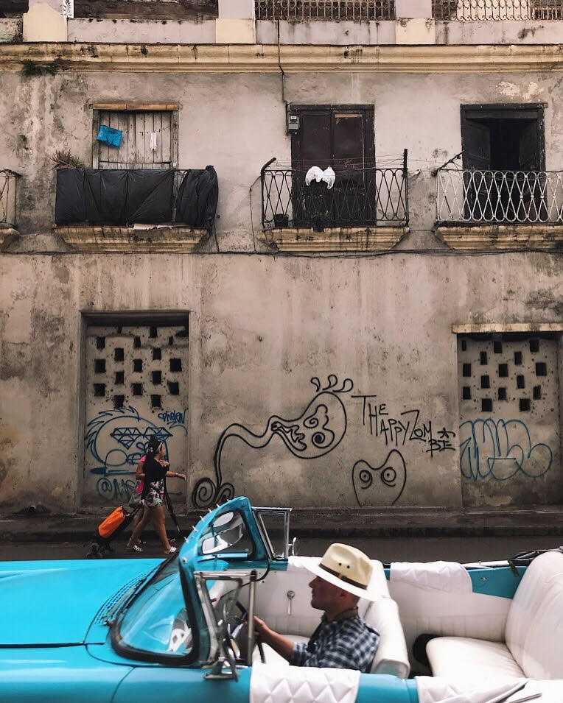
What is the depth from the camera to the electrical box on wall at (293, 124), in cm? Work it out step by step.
Edges: (292, 112), (292, 134)
Real size across the line of sight ≈ 38.5 cm
Size in the image = 134 − 112 = 22 px
Focal length ≈ 660 px
Distance = focal length × real size / size in the image = 660 × 38.5 / 22 = 1155.0 cm
